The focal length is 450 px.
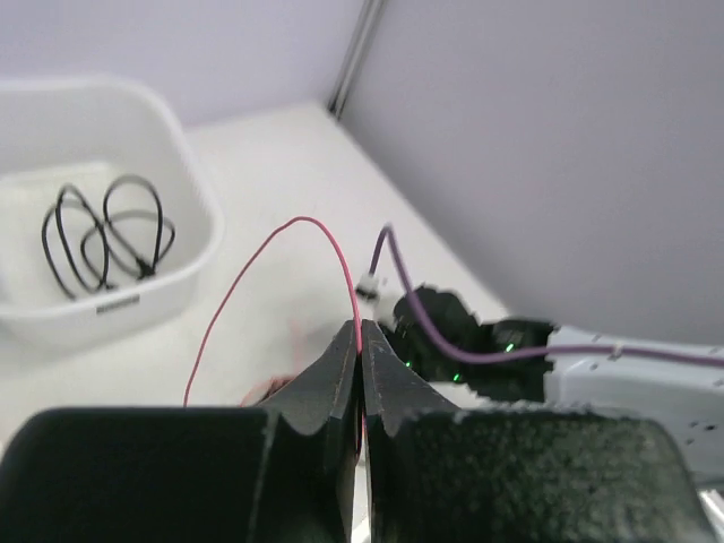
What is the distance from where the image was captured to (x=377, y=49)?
35.86 inches

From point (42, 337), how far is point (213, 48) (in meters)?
0.51

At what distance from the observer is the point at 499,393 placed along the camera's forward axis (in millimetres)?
451

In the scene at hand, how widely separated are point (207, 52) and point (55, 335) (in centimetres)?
49.4

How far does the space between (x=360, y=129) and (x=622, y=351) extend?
78.6 centimetres

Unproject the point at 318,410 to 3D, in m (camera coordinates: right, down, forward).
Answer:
(-0.008, 0.022, 0.076)

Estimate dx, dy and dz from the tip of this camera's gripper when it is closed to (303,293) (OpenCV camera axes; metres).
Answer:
(-0.096, 0.007, 0.566)

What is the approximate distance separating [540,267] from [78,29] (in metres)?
0.81

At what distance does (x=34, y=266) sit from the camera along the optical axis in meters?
0.58

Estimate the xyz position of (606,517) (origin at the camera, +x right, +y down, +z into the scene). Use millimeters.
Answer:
(16, 16, 29)

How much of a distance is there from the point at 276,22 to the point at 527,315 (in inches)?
28.26

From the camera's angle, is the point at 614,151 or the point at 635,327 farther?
the point at 635,327

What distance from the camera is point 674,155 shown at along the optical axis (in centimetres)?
61.5

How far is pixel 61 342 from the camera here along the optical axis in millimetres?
518

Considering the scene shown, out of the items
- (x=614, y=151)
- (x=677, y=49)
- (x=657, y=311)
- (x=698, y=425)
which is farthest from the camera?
(x=657, y=311)

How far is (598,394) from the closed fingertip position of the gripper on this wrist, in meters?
0.35

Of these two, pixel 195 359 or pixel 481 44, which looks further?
pixel 481 44

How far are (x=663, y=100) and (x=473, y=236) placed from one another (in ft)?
1.31

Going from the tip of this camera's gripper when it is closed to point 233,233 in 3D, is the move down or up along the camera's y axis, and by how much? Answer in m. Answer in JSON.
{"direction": "up", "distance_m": 0.091}

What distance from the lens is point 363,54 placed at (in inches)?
36.83

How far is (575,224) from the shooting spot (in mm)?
757

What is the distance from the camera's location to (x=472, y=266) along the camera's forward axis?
3.105 feet

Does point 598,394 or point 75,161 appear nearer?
point 598,394

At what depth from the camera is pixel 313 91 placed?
3.177 ft

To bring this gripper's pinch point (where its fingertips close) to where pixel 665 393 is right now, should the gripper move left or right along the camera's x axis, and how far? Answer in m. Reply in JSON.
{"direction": "right", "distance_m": 0.265}

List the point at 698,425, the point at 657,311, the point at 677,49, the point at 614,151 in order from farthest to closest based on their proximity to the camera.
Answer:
the point at 657,311, the point at 614,151, the point at 677,49, the point at 698,425

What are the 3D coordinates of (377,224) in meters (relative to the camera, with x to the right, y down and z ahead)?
(0.024, -0.104, 0.860)
